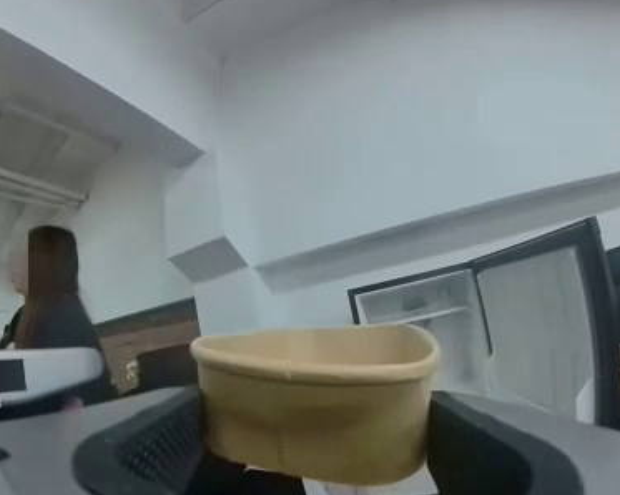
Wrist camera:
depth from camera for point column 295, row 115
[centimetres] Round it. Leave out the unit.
134
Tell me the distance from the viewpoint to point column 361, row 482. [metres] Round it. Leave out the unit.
0.05
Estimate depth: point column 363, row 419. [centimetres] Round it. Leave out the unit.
6
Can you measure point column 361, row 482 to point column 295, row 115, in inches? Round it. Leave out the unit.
60
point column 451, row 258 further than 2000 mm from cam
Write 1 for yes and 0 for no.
0
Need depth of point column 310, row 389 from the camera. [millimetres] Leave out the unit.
60
